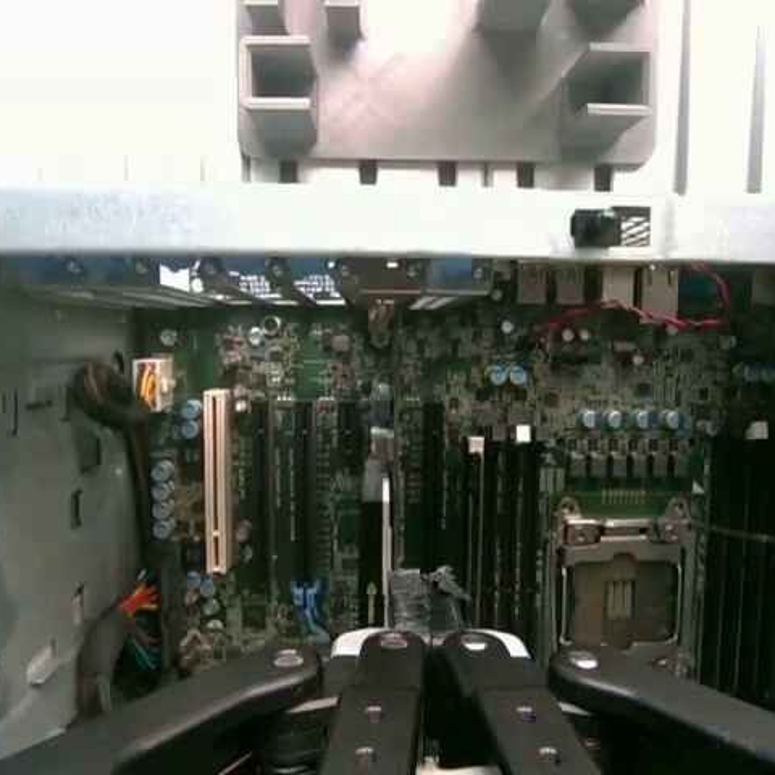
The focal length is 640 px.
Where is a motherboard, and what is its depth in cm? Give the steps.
Pixel: (514, 439)
Edge pixels: (152, 469), (710, 470)
Size in pixels = sqrt((710 - 152)^2 + (470 - 469)^2) = 558 px
True size: about 27.2 cm
Depth = focal length * true size / size in pixels = 640 * 27.2 / 558 = 31.2 cm
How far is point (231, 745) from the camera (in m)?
0.090
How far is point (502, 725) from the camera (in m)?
0.081
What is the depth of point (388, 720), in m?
0.083
